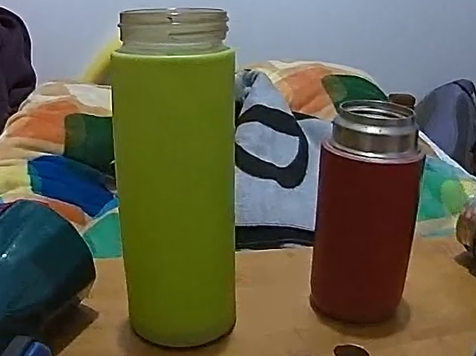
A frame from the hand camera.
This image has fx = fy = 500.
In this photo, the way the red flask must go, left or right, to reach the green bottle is left.
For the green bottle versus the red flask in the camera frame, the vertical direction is up.
